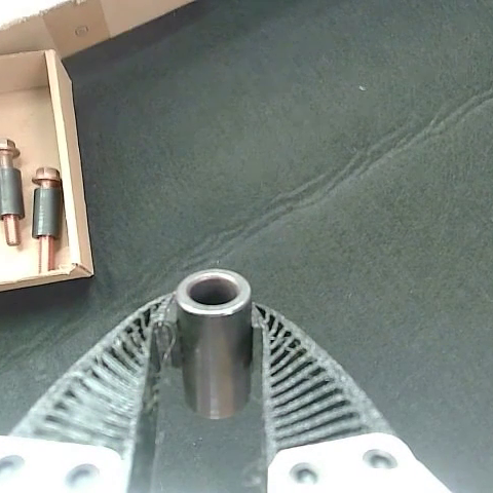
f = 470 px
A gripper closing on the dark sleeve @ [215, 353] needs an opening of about 2.2 cm.
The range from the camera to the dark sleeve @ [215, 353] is 11.8 cm.
